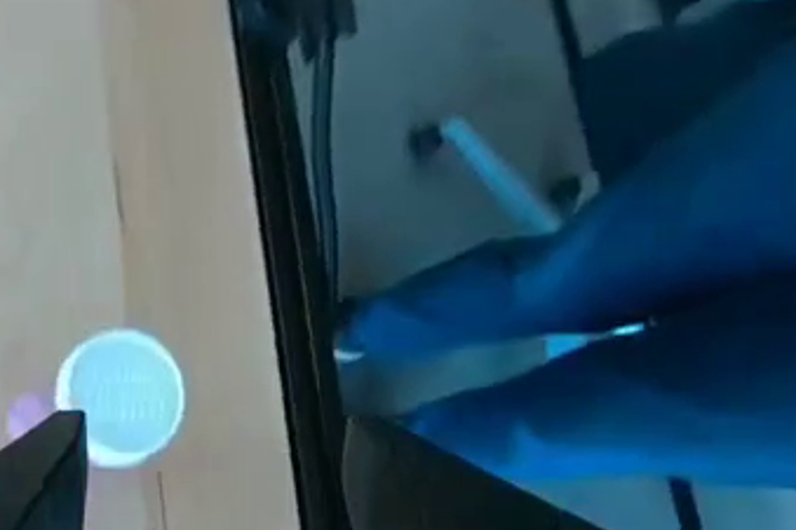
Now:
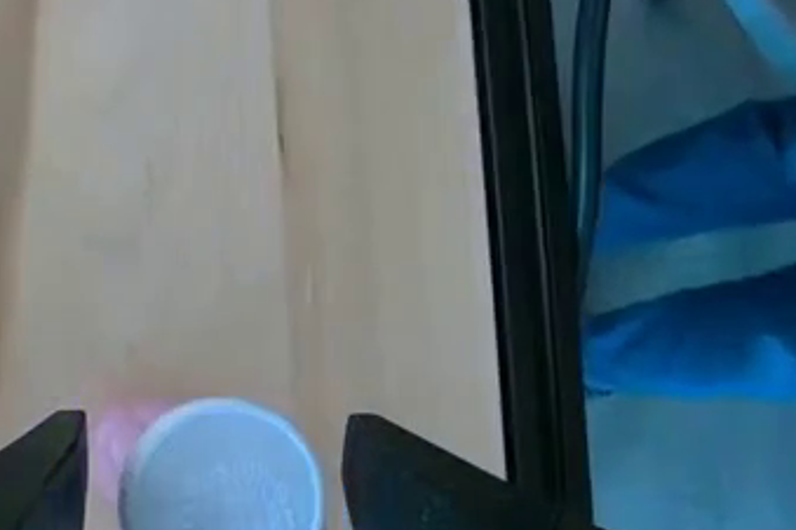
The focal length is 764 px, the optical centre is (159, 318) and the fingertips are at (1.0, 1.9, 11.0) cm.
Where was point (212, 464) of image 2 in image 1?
[109, 372]
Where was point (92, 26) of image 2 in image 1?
out of view
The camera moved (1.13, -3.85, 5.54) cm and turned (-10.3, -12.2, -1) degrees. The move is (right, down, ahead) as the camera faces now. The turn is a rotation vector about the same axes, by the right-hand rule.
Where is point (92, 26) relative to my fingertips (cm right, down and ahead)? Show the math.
In image 1: out of view, so can't triangulate
Estimated depth ≈ 16.4 cm
Right of the camera = (x − centre x) × depth / focal length = (92 − 159) × 16.4 / 764 = -1.4 cm
Down from the camera = (y − centre y) × depth / focal length = (26 − 318) × 16.4 / 764 = -6.3 cm
Offset = (right, down, depth) − fingertips = (-1.4, -6.3, 16.4) − (1.0, 1.9, 11.0) = (-2.4, -8.2, 5.4) cm
Between the fingers? no
